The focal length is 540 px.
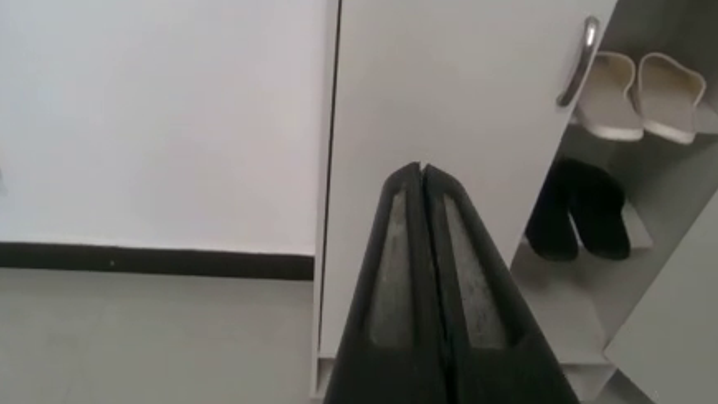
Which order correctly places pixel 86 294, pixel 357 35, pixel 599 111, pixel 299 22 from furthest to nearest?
pixel 86 294
pixel 299 22
pixel 599 111
pixel 357 35

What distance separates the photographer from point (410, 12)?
455 mm

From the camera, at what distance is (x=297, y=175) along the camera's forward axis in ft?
3.049

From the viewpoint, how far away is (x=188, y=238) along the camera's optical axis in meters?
1.022

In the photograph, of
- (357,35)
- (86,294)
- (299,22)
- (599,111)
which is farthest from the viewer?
(86,294)

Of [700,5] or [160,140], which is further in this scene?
[160,140]

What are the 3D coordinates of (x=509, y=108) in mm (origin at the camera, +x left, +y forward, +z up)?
(-148, 529, 93)

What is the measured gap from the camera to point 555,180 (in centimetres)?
83.3

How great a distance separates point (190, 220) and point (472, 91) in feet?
2.125

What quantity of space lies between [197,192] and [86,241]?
0.255 meters

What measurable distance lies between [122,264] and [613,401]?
3.166 ft

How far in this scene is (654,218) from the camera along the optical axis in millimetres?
777

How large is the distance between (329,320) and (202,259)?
0.405 meters

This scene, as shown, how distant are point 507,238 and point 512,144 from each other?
0.142 meters

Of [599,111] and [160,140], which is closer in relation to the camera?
[599,111]

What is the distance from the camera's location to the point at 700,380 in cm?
73.4

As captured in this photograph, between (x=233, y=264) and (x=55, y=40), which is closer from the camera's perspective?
(x=55, y=40)

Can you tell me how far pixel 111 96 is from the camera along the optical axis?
0.821 metres

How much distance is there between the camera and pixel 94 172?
91.5 cm

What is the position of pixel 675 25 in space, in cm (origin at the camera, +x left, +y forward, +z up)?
(-45.4, 75.7, 25.3)

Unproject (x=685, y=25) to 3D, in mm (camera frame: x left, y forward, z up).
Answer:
(-455, 734, 246)

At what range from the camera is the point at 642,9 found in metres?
0.752

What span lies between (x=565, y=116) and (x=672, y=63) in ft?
0.741
